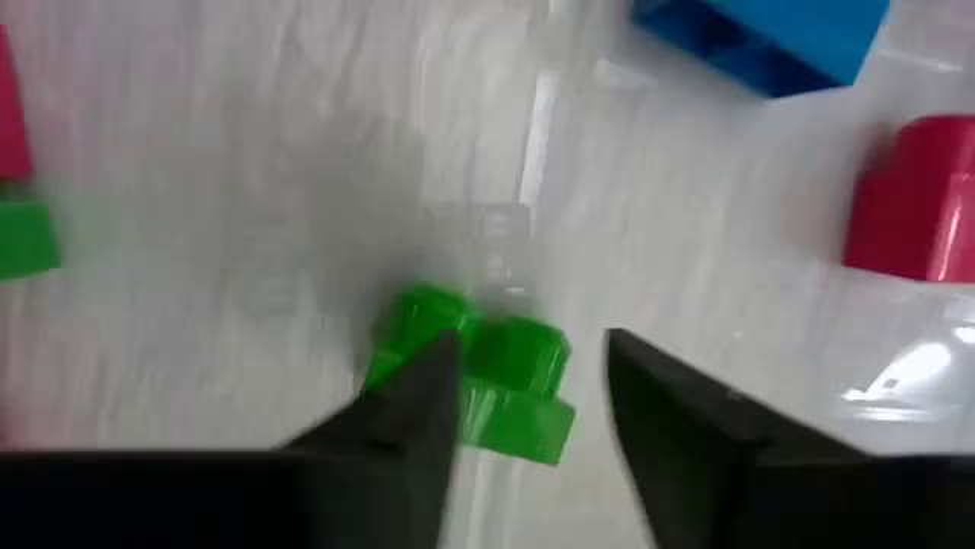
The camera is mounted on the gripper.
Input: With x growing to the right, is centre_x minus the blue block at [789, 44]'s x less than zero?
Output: yes
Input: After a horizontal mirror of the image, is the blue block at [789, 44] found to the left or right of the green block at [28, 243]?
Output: left
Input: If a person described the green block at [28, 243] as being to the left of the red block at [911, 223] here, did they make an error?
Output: no
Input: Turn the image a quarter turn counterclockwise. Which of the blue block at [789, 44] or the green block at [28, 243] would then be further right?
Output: the green block
